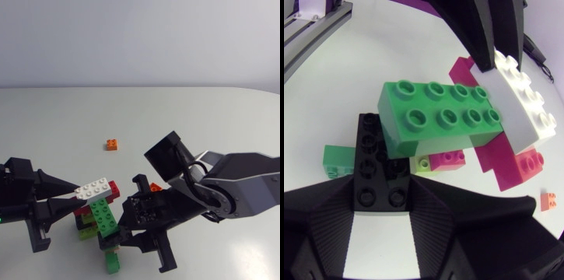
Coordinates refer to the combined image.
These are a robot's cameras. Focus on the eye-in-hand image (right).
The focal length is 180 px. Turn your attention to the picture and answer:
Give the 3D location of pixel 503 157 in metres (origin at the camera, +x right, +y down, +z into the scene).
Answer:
(0.048, 0.010, 0.097)

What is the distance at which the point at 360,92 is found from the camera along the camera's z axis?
0.210 m

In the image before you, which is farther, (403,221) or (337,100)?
(337,100)

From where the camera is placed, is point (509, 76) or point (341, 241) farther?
point (509, 76)

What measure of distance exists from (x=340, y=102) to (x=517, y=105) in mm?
187

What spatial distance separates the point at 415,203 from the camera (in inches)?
3.32

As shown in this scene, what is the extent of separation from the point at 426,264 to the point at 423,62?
297 millimetres

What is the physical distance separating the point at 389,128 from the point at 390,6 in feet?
1.585

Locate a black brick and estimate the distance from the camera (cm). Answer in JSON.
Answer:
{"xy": [374, 144], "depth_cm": 9.9}

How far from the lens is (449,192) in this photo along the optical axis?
6.8 centimetres

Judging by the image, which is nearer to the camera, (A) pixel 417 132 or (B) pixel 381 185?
(A) pixel 417 132

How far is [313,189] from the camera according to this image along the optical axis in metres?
0.059

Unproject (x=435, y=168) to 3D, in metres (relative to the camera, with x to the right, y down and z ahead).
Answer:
(0.012, 0.028, 0.173)

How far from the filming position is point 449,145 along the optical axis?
0.087 metres

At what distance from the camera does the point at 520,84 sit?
0.091 m

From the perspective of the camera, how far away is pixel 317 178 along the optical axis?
0.146 meters

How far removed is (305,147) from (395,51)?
220mm

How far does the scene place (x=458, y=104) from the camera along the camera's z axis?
0.087m
